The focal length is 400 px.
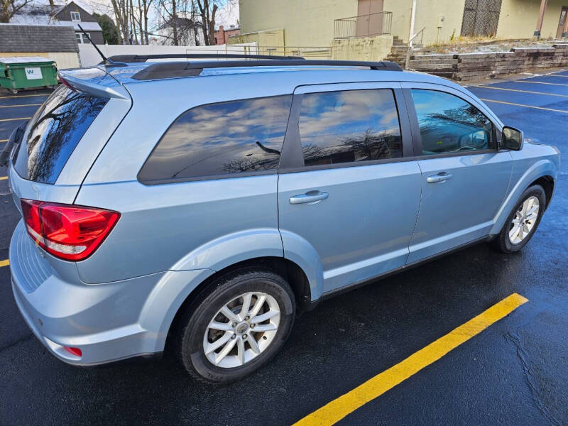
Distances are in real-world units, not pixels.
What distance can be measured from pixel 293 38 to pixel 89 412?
3107 cm

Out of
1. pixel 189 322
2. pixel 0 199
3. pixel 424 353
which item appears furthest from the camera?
pixel 0 199

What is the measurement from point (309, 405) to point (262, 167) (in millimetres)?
1371

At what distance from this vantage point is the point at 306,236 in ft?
7.69

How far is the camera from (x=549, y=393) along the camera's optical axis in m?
2.35

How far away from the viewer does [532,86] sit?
15.3 m

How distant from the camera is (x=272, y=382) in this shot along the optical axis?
2.42m

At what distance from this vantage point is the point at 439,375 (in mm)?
2480

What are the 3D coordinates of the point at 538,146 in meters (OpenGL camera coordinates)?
(2.35, 0.61, -3.68)

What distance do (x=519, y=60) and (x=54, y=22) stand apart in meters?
33.5

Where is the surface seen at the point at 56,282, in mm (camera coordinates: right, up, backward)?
(-1073, -326, -1879)

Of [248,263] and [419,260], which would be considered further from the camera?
[419,260]

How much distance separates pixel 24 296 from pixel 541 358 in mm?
3120

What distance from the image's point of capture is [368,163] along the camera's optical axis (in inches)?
101

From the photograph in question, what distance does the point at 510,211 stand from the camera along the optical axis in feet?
11.8

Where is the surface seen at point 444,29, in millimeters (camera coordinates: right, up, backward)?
(8742, 10021, -21766)

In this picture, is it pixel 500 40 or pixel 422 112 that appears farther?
pixel 500 40

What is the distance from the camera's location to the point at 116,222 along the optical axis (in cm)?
178

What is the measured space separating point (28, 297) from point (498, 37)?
28683 millimetres

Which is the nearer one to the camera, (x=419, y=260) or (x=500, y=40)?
(x=419, y=260)

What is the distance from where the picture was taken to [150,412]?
86.4 inches

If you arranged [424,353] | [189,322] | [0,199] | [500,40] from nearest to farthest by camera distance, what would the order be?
[189,322] → [424,353] → [0,199] → [500,40]

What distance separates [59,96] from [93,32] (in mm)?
45888
